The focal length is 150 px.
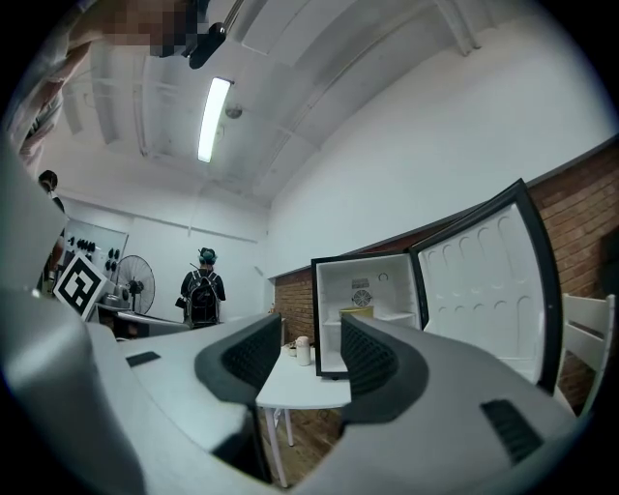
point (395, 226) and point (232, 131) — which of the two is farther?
point (232, 131)

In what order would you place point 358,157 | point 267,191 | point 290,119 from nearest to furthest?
point 358,157
point 290,119
point 267,191

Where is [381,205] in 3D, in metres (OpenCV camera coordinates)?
(0.549, -0.294, 1.035)

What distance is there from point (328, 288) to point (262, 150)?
7.412 ft

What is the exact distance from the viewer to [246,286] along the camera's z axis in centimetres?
241.7

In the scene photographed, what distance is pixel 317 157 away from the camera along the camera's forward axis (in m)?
1.903

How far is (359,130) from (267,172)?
167.4 cm

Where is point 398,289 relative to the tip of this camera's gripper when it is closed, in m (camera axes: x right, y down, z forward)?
(0.428, 0.165, 0.504)

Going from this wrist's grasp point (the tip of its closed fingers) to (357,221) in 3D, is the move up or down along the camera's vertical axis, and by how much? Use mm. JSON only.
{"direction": "up", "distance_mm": 240}

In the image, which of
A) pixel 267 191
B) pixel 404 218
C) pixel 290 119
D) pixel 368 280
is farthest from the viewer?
pixel 267 191

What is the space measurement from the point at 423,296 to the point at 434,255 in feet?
0.469

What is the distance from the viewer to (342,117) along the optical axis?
147.6 cm

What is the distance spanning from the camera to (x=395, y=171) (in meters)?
0.964

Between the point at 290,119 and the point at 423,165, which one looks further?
the point at 290,119

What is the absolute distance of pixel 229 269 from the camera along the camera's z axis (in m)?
2.349

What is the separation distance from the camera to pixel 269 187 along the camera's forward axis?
2.715 m

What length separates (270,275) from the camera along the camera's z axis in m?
2.465

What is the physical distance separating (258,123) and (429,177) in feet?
6.725

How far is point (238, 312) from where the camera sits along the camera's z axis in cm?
218.1

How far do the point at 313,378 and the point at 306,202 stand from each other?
72.37 inches

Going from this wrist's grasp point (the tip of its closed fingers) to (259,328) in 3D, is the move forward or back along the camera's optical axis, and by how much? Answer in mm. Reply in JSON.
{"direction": "back", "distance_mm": 31}

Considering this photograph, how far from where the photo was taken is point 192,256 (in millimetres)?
2015

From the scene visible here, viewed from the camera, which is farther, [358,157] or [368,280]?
[358,157]

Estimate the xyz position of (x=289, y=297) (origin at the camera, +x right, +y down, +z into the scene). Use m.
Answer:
(-0.310, 0.812, 2.106)

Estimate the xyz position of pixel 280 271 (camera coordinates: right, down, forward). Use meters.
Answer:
(-0.447, 0.422, 2.171)

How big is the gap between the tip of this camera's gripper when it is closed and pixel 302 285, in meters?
1.881

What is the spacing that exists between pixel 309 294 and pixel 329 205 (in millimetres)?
1096
